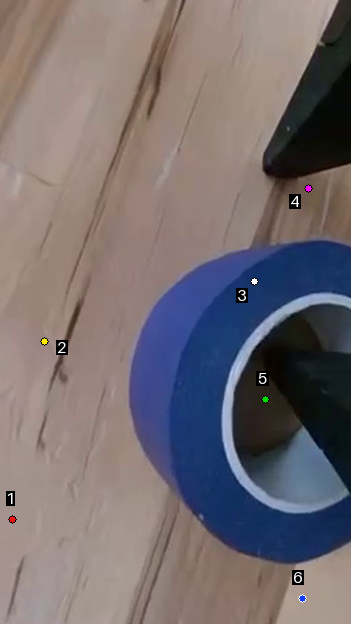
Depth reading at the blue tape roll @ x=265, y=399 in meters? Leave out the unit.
0.107
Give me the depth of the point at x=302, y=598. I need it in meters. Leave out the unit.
0.118
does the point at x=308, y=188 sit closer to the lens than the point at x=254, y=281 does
nope
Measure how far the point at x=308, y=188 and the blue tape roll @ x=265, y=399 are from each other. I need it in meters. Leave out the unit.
0.053
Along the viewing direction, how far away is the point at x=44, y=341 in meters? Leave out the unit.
0.092
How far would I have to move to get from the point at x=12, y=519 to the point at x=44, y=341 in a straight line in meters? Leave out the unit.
0.036
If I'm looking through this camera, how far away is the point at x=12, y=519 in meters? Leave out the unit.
0.092
